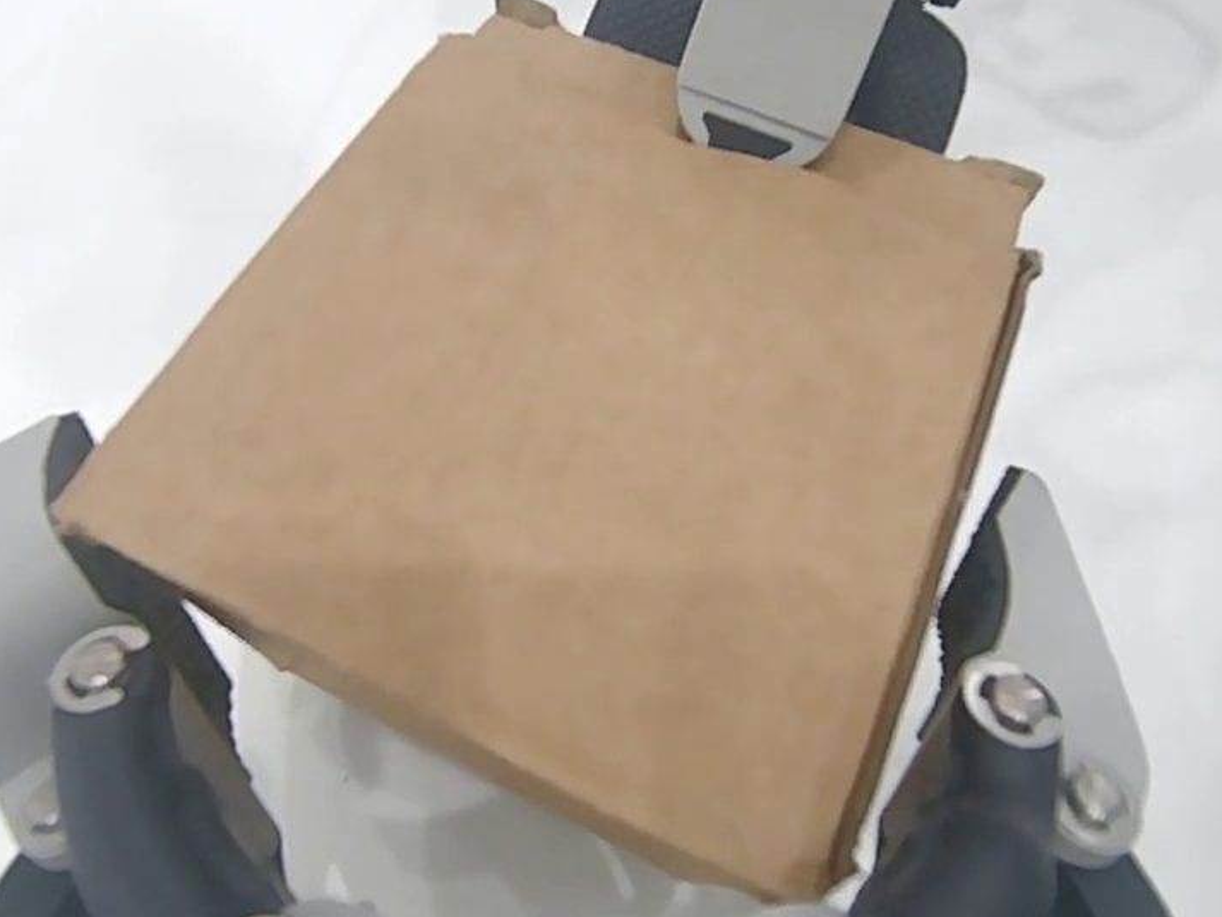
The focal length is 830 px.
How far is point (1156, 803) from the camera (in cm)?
14.7
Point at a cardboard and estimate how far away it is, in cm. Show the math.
Location: (581, 439)
Opposite edges: (220, 303), (945, 557)
Apparent size = sqrt((945 - 220)**2 + (557 - 303)**2) = 768 px
Physical size ~ 9.0 cm
Depth = focal length * physical size / apparent size = 830 * 9.0 / 768 = 9.7 cm
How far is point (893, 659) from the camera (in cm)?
8.4
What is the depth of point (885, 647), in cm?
8.4
